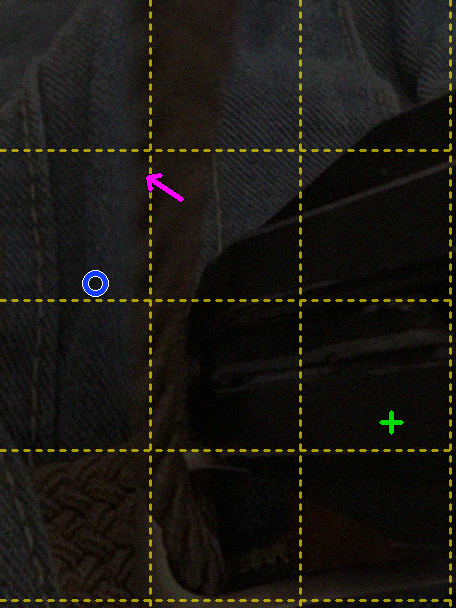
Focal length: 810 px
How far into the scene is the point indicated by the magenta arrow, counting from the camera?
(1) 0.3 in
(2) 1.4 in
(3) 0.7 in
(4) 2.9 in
(4)
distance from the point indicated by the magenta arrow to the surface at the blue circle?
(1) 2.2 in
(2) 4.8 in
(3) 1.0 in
(1)
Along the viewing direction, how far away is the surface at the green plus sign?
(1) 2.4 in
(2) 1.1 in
(1)
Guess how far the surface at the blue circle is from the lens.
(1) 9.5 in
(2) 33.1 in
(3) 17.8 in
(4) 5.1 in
(4)
